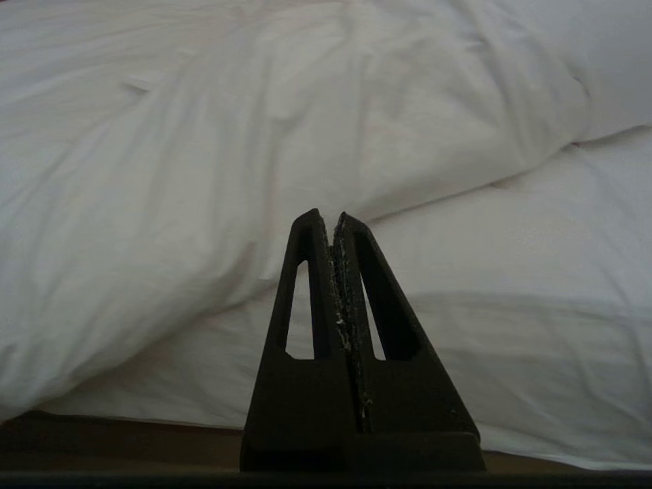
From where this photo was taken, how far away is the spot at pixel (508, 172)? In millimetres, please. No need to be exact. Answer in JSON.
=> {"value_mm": 491}
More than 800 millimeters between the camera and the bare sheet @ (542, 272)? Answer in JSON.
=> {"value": false}
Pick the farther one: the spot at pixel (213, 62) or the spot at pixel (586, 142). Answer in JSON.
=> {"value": "spot at pixel (586, 142)"}
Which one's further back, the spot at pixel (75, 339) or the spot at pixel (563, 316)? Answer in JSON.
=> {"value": "spot at pixel (563, 316)"}
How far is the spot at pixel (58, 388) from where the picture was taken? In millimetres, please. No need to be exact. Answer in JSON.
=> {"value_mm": 384}
